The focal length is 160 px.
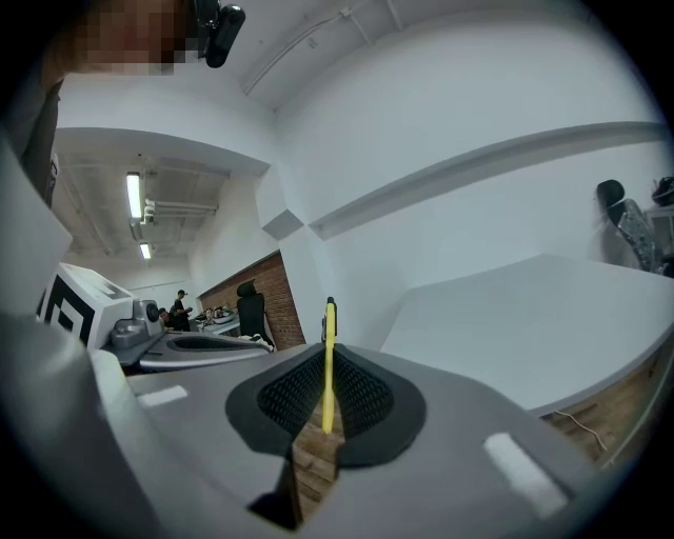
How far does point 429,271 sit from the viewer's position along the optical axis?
1011 millimetres

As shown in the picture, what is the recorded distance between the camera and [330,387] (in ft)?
0.315

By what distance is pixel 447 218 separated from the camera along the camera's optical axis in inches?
35.56

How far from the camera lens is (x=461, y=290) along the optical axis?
0.701m

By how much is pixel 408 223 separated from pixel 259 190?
1.380 meters

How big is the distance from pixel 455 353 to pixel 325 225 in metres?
1.317

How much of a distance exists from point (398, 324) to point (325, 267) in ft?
2.925

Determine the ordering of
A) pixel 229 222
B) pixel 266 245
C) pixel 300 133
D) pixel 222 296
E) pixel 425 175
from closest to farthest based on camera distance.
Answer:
pixel 425 175 → pixel 300 133 → pixel 266 245 → pixel 229 222 → pixel 222 296

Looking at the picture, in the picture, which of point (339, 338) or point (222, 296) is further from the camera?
point (222, 296)

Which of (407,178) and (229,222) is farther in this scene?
(229,222)

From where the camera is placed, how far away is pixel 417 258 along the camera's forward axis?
1047mm

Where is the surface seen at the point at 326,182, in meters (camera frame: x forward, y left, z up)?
(1.196, 0.068, 0.676)

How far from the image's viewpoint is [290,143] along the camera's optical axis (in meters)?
1.352

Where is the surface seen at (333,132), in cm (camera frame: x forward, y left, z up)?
(109.7, 1.7, 112.3)

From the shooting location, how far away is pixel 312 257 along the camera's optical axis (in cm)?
132.4

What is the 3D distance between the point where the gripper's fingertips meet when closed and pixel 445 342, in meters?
0.458

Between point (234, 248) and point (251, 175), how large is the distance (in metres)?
1.344

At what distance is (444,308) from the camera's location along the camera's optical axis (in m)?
0.586

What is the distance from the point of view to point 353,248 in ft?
4.300

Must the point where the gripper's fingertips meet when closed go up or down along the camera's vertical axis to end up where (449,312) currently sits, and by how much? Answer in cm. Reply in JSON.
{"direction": "down", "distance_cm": 13.0}

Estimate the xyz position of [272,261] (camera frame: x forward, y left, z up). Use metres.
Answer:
(1.950, 0.807, 0.060)

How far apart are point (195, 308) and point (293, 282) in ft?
18.969

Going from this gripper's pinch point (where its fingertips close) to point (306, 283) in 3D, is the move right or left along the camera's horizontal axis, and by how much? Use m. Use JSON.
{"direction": "left", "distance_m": 0.246}

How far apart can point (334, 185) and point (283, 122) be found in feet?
3.742

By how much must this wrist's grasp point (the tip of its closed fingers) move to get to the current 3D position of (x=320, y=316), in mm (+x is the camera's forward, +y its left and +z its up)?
(1253, 123, -388)

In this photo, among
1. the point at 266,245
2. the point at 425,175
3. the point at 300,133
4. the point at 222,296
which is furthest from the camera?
the point at 222,296

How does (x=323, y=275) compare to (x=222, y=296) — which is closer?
(x=323, y=275)
